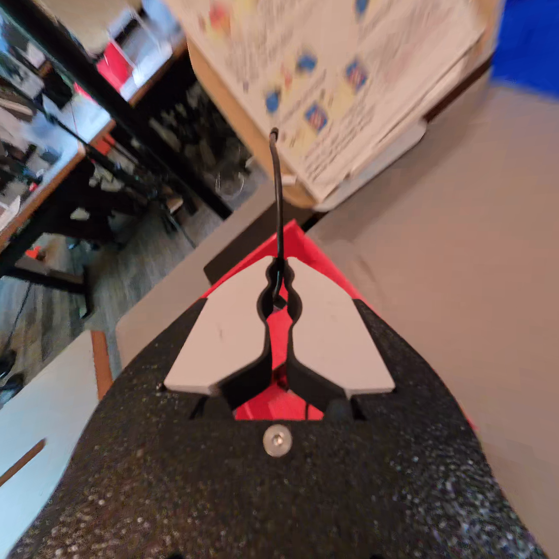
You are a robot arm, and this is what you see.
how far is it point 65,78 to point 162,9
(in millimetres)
About 1042 millimetres.
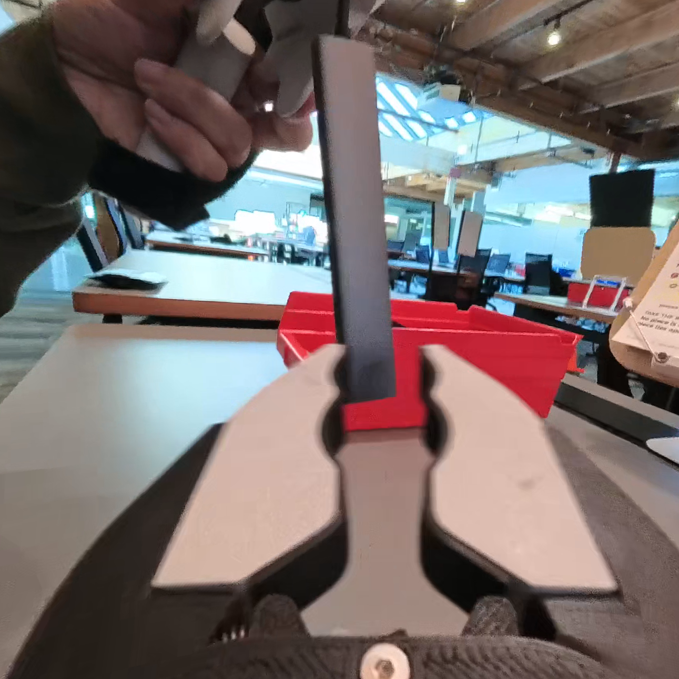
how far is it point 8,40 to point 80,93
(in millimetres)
About 34 millimetres.
